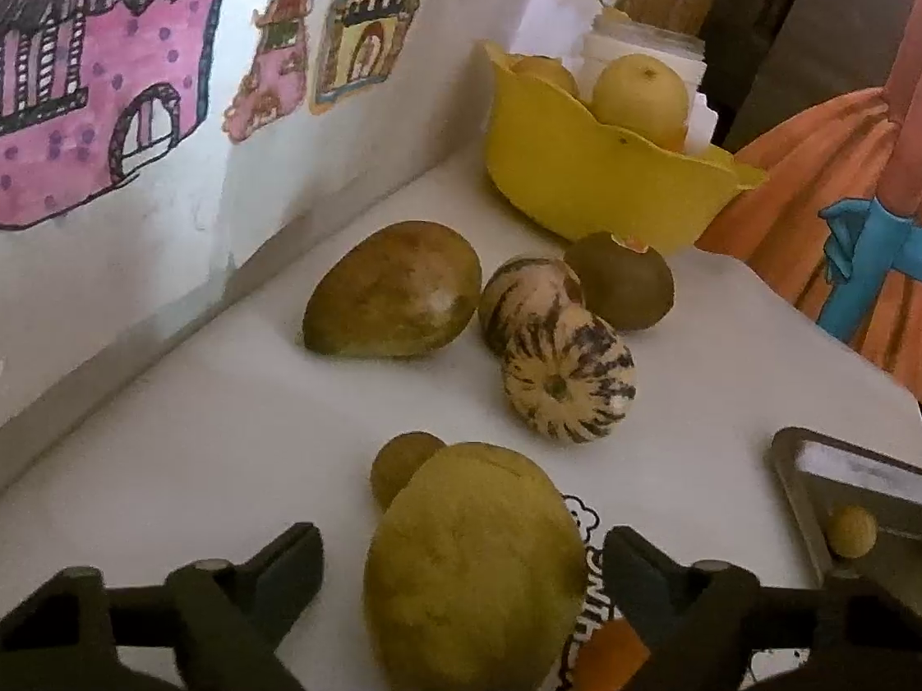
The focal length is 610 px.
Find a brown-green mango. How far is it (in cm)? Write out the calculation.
Position in the image: (394, 291)
Edges: (313, 290), (480, 290)
Apparent span = 480 - 313 = 167 px
Real span ≈ 6.3 cm
Depth = focal length × real span / apparent span = 610 × 6.3 / 167 = 23.0 cm
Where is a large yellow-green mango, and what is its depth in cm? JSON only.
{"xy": [474, 567], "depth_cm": 11.9}
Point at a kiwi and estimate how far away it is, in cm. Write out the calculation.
Position in the image: (622, 278)
Edges: (601, 232), (647, 328)
Apparent span = √((647 - 601)² + (328 - 232)²) = 106 px
Real span ≈ 5.7 cm
Depth = focal length × real span / apparent span = 610 × 5.7 / 106 = 32.8 cm
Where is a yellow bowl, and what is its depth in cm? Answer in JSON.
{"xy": [589, 180], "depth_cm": 34.1}
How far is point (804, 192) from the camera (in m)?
0.649
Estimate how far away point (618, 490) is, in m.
0.230
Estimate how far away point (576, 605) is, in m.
0.127
